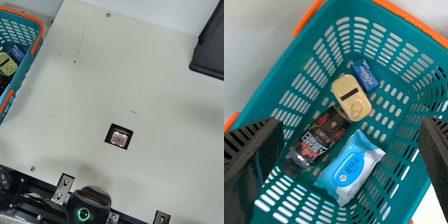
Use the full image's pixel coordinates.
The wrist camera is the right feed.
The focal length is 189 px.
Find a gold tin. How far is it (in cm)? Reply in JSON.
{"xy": [351, 98], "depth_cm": 40.5}
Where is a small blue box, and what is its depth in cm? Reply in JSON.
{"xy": [365, 75], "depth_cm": 43.7}
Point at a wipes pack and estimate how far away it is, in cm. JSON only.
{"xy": [350, 168], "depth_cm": 38.3}
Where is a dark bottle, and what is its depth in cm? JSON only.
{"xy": [320, 140], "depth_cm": 37.0}
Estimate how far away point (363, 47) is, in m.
0.412
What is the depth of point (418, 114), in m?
0.387
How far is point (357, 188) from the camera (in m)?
0.382
